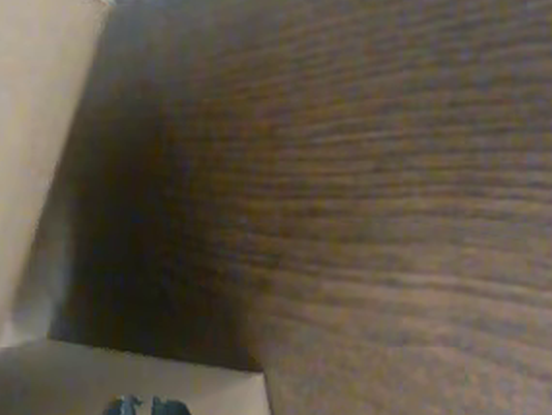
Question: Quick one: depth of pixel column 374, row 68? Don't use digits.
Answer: fifteen centimetres

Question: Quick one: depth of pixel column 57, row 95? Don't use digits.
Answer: sixteen centimetres

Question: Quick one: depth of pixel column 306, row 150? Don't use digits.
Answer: seventeen centimetres

